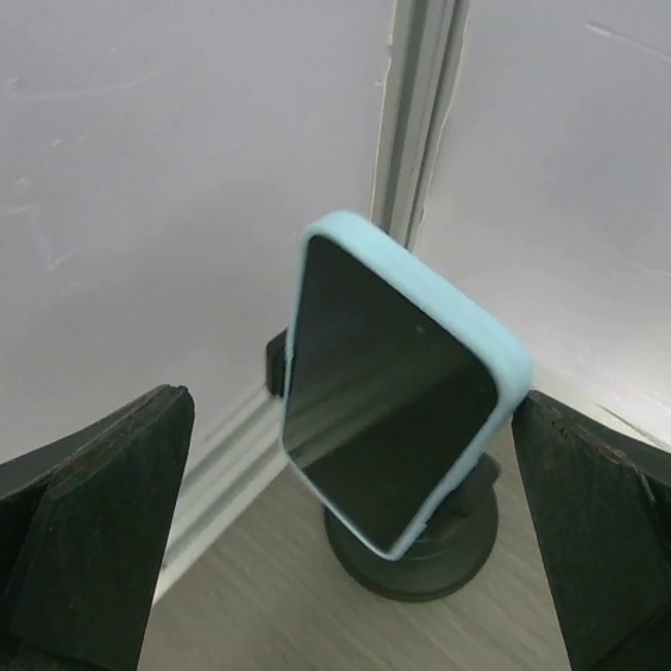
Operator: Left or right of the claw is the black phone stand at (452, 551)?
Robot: Right, no doubt.
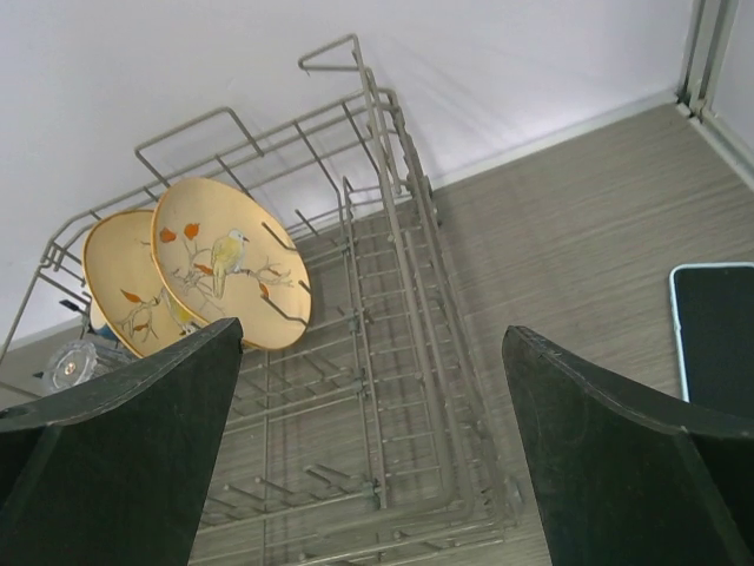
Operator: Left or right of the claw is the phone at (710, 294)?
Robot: Right, no doubt.
